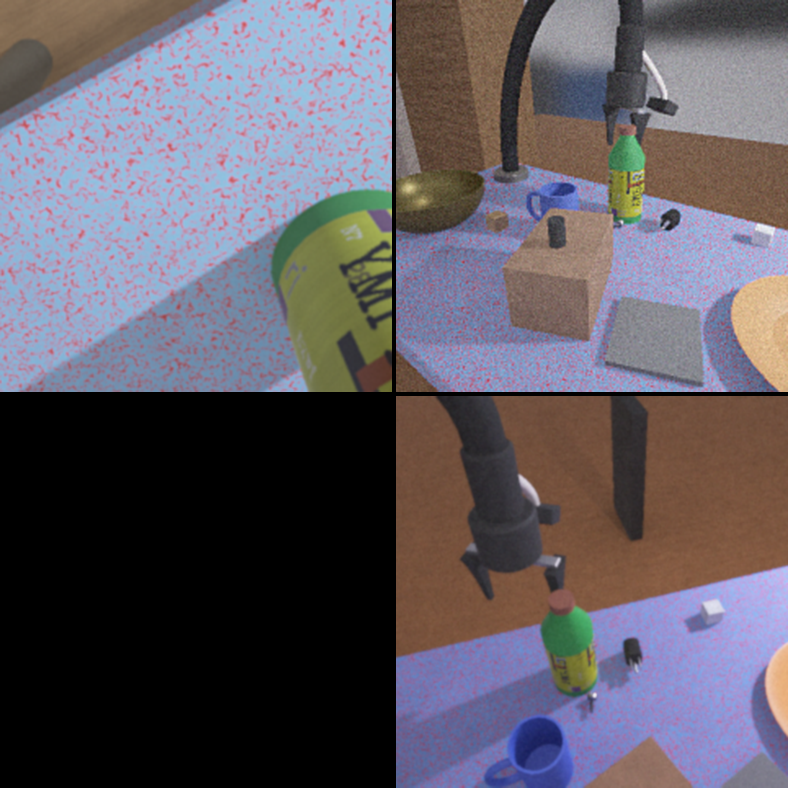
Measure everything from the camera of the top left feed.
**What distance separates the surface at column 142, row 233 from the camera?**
The surface at column 142, row 233 has a depth from the camera of 21.0 cm.

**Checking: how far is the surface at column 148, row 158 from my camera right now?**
Measured from the camera, the surface at column 148, row 158 is 19.5 cm away.

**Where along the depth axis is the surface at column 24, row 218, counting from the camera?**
The camera sees the surface at column 24, row 218 at a depth of 20.3 cm.

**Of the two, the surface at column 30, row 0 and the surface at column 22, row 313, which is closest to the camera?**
When the surface at column 30, row 0 and the surface at column 22, row 313 are compared by distance to the camera, the closer is the surface at column 22, row 313.

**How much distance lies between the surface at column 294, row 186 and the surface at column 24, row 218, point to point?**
The surface at column 24, row 218 lies at a distance from the surface at column 294, row 186 of about 10.4 cm.

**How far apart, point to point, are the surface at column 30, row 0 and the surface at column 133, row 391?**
The Euclidean distance from the surface at column 30, row 0 to the surface at column 133, row 391 measures 90.5 cm.

